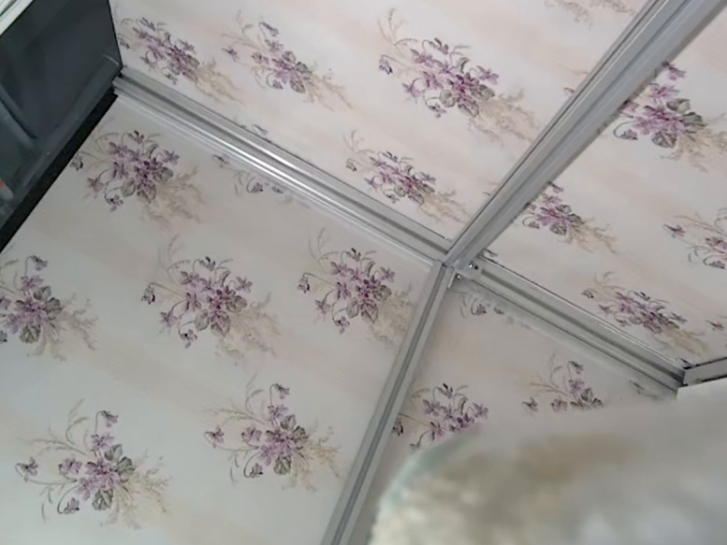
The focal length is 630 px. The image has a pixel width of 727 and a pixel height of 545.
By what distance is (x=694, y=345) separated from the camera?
887 millimetres

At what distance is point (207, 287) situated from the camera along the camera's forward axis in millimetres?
918

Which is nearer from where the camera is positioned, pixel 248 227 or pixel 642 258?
pixel 642 258

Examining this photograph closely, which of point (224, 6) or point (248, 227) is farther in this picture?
point (248, 227)

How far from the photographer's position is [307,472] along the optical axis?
0.883 metres

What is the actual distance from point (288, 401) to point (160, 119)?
1.432ft

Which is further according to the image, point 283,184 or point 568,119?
point 283,184

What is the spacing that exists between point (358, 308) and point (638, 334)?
42.3cm

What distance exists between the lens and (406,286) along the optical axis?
0.967 m

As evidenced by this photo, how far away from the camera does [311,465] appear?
885 millimetres

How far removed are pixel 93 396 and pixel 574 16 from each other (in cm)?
72.0

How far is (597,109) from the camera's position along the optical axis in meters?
0.543

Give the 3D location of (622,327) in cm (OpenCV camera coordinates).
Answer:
(39.7, 7.4, 94.8)

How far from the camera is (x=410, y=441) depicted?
3.000ft

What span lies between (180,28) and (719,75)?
25.09 inches

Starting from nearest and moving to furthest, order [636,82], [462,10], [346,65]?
[636,82], [462,10], [346,65]

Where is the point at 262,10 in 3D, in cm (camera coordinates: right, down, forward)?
(-11.5, -28.4, 70.5)

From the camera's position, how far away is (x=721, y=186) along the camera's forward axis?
23.62 inches

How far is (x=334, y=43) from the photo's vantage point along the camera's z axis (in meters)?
0.698

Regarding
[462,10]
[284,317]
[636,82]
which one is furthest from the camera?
[284,317]

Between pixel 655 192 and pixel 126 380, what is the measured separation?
0.690m

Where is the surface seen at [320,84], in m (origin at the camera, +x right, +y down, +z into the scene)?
(-0.051, -0.223, 0.774)

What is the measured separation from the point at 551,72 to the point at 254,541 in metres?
0.643
